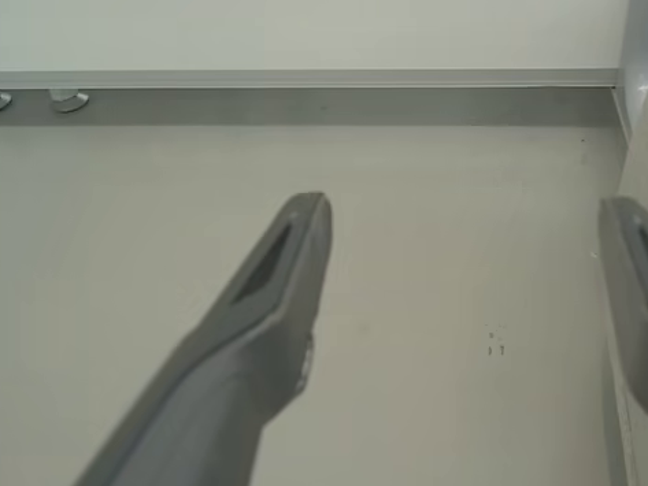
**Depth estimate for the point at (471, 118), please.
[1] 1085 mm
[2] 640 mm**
[2] 640 mm

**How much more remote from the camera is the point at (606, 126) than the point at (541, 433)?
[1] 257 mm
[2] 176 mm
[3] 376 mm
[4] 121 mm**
[2] 176 mm

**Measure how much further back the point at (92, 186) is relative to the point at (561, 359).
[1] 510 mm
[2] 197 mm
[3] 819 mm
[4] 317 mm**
[2] 197 mm

